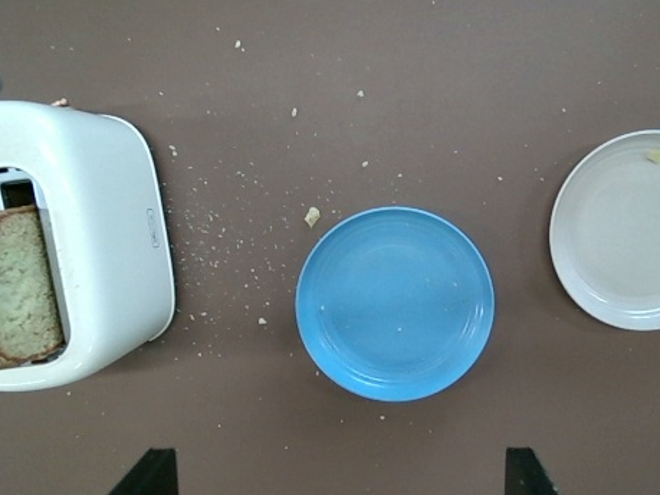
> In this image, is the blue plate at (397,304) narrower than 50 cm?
Yes.
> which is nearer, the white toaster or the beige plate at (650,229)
The white toaster.
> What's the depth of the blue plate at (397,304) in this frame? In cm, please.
57 cm.
